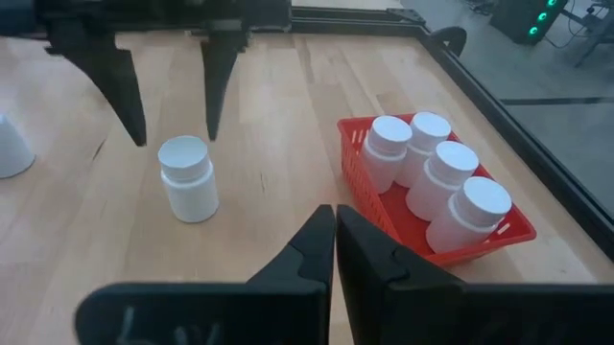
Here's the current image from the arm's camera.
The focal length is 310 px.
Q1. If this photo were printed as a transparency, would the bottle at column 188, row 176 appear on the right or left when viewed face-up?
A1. left

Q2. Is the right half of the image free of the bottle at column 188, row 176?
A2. yes

